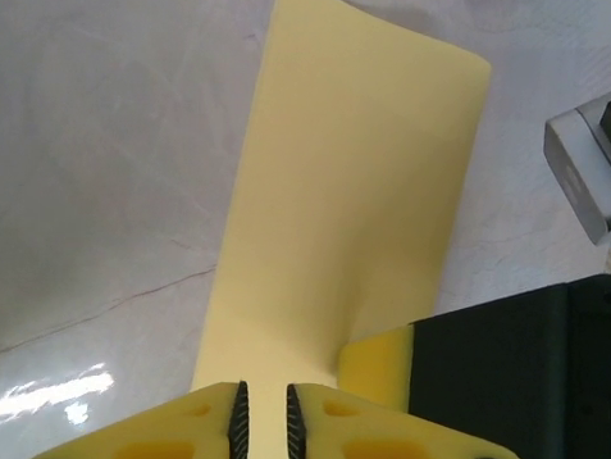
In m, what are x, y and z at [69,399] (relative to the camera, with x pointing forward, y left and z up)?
(0.107, 0.052, -0.038)

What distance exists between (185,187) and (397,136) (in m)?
0.096

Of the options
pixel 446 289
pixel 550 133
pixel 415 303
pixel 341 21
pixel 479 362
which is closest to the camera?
pixel 479 362

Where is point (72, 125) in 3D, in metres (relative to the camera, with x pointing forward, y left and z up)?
(0.096, 0.046, 0.021)

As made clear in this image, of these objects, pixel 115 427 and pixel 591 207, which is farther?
pixel 591 207

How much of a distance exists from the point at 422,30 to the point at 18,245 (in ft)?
0.514

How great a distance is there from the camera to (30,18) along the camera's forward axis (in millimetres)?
86

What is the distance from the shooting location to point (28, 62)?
0.287 ft

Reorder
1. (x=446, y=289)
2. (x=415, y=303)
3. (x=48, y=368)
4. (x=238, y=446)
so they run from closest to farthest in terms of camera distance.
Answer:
(x=238, y=446)
(x=48, y=368)
(x=415, y=303)
(x=446, y=289)

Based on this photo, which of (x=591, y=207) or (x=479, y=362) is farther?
(x=591, y=207)

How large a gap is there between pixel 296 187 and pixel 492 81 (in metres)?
0.141

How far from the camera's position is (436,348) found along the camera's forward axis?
5.22 inches

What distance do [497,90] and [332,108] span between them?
0.422 ft

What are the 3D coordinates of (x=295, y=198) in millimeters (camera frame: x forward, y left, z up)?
(152, 3, 9)

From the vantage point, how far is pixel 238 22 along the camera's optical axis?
0.401ft

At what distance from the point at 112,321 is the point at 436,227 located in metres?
0.156

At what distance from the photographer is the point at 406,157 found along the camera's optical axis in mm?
197

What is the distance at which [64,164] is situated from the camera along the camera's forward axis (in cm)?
9.6

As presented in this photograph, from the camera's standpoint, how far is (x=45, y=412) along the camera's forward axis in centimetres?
10.4

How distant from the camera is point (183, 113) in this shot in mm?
116

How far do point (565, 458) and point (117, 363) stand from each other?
105 mm

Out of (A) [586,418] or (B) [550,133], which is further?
(B) [550,133]

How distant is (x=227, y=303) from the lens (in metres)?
0.139
